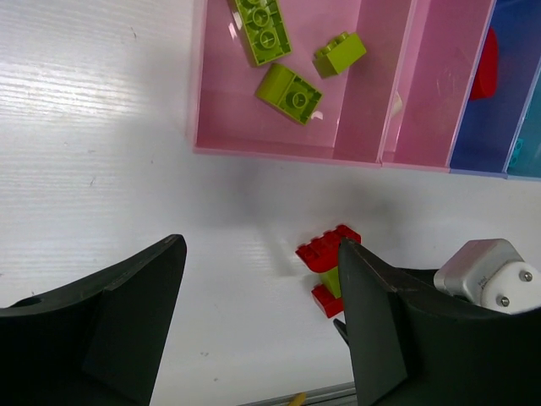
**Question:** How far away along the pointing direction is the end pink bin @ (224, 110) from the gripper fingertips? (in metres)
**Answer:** 0.162 metres

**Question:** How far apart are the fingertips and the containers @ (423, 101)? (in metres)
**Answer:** 0.258 metres

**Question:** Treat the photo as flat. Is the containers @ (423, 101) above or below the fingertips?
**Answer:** above

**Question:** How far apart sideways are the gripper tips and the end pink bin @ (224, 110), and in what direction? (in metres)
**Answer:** left 0.035 metres

